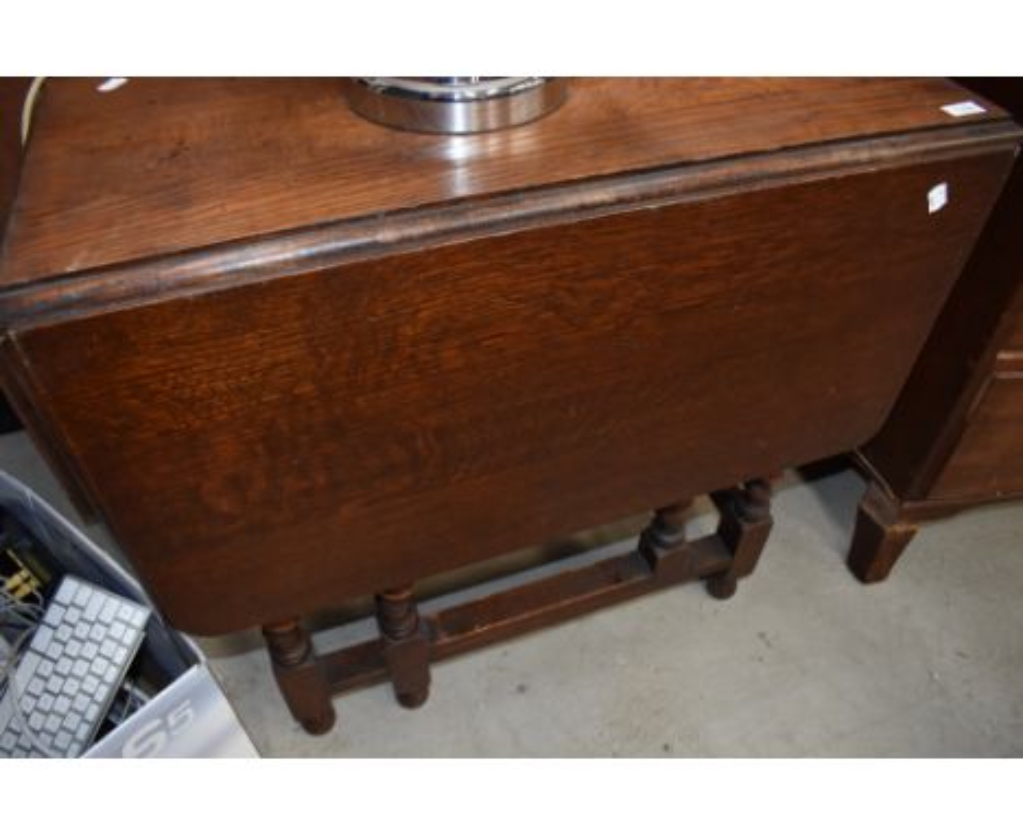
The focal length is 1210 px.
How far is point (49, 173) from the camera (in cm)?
93.5
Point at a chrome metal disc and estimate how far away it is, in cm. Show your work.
Location: (455, 101)
Opposite edges: (348, 101), (562, 99)
Size in pixels = √((562 - 348)² + (101 - 99)²) = 214 px
Physical size ≈ 17.0 cm
Distance = focal length · physical size / size in pixels = 1210 · 17.0 / 214 = 96.1 cm
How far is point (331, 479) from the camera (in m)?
0.975
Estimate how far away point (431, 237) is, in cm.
87.7
